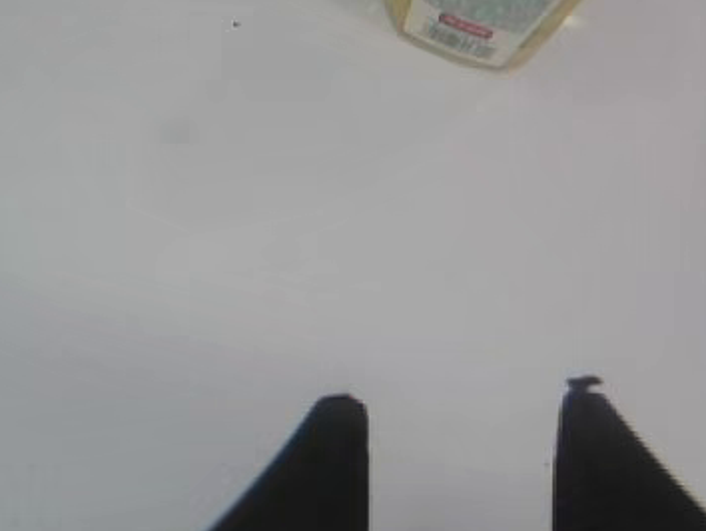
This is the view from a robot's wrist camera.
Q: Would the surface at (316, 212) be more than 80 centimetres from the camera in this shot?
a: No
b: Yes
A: a
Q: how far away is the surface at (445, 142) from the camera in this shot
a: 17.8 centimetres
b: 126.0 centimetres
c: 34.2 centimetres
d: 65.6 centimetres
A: c
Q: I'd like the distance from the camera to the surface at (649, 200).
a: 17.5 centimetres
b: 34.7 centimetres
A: b
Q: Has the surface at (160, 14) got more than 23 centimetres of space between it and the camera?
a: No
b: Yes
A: b
